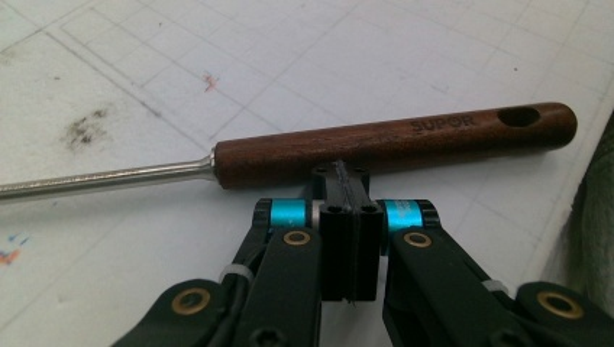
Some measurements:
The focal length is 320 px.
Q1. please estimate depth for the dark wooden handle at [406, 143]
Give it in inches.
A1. 4.4

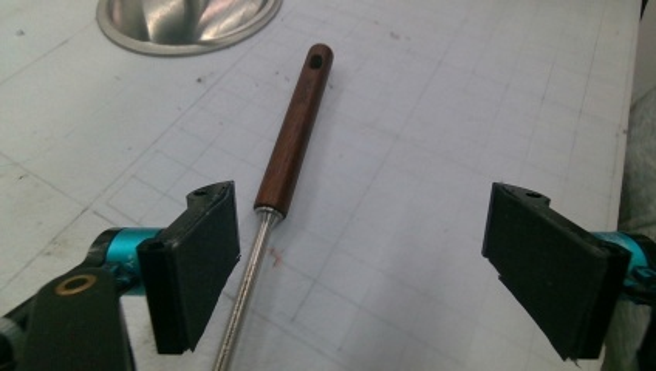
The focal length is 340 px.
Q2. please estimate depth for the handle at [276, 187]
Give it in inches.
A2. 6.5

